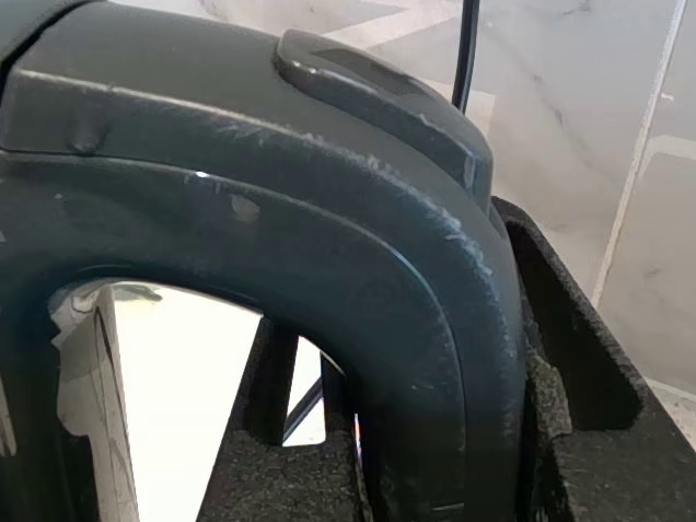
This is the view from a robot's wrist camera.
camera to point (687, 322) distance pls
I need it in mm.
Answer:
324 mm
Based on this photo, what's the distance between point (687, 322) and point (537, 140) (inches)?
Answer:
4.4 in
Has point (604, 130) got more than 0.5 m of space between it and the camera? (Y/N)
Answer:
N
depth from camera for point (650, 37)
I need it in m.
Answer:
0.280 m
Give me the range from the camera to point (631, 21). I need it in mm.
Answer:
281 mm
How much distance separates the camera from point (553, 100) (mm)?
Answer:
310 mm
